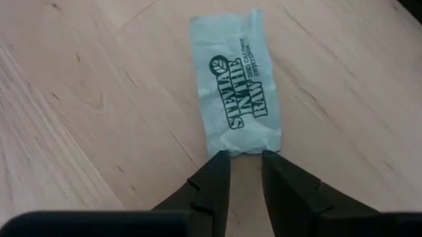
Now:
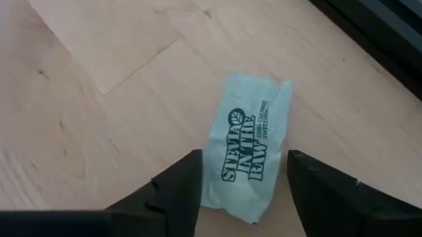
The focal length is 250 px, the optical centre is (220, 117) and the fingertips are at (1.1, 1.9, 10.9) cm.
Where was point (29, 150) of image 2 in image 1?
[49, 81]
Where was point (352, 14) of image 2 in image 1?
out of view
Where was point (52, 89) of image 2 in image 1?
[66, 22]
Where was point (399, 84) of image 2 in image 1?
[418, 23]
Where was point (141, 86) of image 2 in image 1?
[155, 20]
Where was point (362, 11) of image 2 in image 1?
out of view
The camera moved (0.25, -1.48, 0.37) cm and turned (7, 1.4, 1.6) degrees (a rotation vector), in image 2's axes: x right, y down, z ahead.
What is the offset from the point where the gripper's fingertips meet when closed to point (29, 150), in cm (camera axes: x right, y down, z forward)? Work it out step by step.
Same point in image 1: (49, 81)
Lens distortion: small
Corrected for the turn = (49, 81) rotated by (-7, -1.4, -1.6) degrees = (41, 116)
Parallax in y = 116 - 150 = -34 px
Pixels from centre = 116 - 117 = -1 px
Depth = (focal length × move down - pixels from centre × move ahead) / parallax = (250 × (-1.48) - (-1) × 0.37) / (-34) = (-370 - (-0.37)) / (-34) = -369.63 / (-34) = 10.9 cm
Right of the camera = (x - centre x) × depth / focal length = (29 - 220) × 10.9 / 250 = -8.3 cm
Down from the camera = (y - centre y) × depth / focal length = (150 - 117) × 10.9 / 250 = 1.4 cm
From the fingertips = (right, down, depth) - fingertips = (-8.3, 1.4, 10.9) - (1.1, 1.9, 10.9) = (-9.4, -0.5, 0.0) cm
Between the fingers? no
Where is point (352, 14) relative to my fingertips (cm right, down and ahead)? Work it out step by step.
Same point in image 1: out of view, so can't triangulate
Depth by eye ≈ 11.0 cm
Right of the camera = (x - centre x) × depth / focal length = (352 - 220) × 11.0 / 250 = 5.8 cm
Down from the camera = (y - centre y) × depth / focal length = (14 - 117) × 11.0 / 250 = -4.5 cm
From the fingertips = (right, down, depth) - fingertips = (5.8, -4.5, 11.0) - (1.1, 1.9, 10.9) = (4.7, -6.4, 0.1) cm
Between the fingers? no
